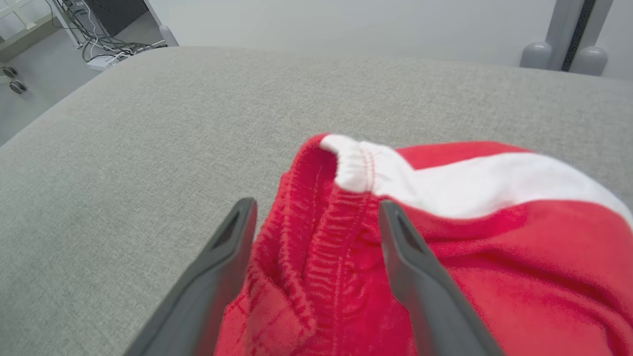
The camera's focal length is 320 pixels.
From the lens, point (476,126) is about 21.2 centimeters away.
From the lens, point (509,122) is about 20.9 centimeters away.
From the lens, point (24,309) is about 19.9 centimeters away.
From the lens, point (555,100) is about 21.8 centimeters away.
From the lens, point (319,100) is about 27.8 centimeters away.
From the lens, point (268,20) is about 72.4 centimeters away.
